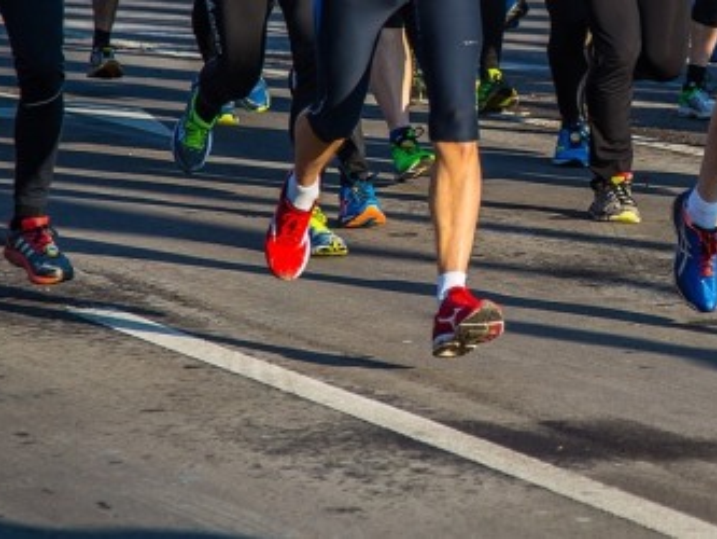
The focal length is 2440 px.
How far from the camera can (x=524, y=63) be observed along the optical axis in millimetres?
16617

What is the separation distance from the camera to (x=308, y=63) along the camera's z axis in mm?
8541

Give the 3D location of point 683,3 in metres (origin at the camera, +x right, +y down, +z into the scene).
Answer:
(1.35, -1.11, 10.15)

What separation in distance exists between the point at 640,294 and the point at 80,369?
2288mm

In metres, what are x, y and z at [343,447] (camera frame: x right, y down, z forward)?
(-0.04, 0.45, 6.20)

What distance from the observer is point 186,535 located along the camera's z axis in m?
5.42

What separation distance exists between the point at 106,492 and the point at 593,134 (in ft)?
15.7

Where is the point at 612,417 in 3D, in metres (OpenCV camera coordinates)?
(0.69, 0.40, 6.59)

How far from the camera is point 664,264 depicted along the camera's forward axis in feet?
30.0

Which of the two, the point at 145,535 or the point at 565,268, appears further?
the point at 565,268

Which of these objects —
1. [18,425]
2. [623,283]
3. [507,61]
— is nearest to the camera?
[18,425]

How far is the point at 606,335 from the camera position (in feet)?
25.5

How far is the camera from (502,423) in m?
6.49

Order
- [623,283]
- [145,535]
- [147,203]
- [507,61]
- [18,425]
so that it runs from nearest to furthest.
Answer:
[145,535] → [18,425] → [623,283] → [147,203] → [507,61]

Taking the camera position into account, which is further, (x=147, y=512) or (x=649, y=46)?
(x=649, y=46)

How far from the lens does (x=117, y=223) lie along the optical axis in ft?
32.3

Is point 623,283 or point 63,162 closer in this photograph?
point 623,283

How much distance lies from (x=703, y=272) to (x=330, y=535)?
2.99 m

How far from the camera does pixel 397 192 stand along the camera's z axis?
10843 mm

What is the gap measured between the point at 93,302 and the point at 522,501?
2.77 m

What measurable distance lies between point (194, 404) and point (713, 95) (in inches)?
323

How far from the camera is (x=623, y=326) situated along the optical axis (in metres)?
7.91

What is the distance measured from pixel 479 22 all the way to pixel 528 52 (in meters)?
10.2
